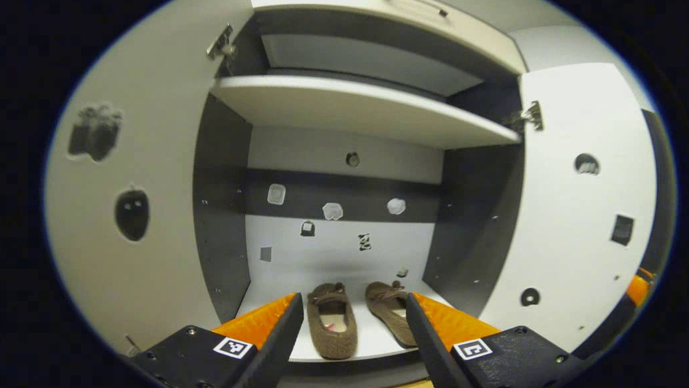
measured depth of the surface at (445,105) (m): 0.244
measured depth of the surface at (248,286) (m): 0.432
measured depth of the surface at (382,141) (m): 0.471
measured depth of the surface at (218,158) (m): 0.286
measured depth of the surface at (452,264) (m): 0.428
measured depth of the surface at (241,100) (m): 0.254
